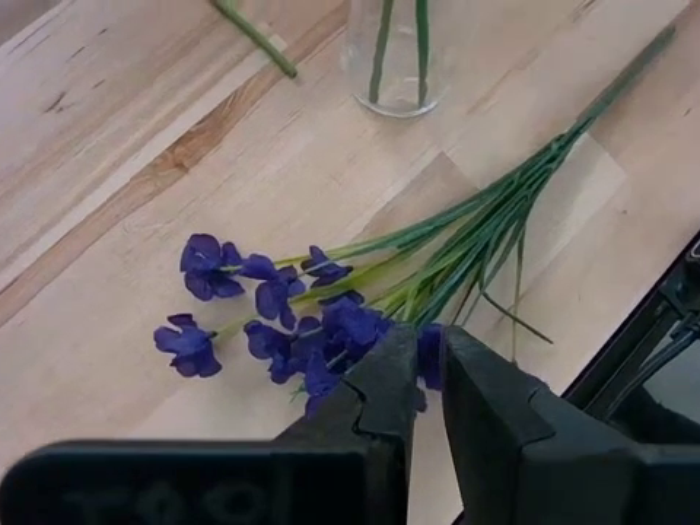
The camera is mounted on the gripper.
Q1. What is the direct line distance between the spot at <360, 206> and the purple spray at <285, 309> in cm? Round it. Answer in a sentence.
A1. Measured in 3D, the distance from the spot at <360, 206> to the purple spray at <285, 309> is 7 cm.

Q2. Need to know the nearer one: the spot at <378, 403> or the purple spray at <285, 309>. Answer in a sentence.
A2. Comparing how far the spot at <378, 403> and the purple spray at <285, 309> are from the camera, the nearer is the spot at <378, 403>.

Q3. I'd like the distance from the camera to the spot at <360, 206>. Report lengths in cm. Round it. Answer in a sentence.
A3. The spot at <360, 206> appears at a camera distance of 24 cm.

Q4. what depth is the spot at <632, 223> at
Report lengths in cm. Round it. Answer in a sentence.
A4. The camera is separated from the spot at <632, 223> by 25 cm.

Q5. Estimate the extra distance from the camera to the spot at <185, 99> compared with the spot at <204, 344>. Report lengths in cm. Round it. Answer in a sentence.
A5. The front-to-back separation from the spot at <204, 344> back to the spot at <185, 99> is 3 cm.

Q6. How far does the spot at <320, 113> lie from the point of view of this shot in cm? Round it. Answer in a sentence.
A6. From where the picture was taken, the spot at <320, 113> is about 24 cm away.

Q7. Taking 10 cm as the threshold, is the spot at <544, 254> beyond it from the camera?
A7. Yes

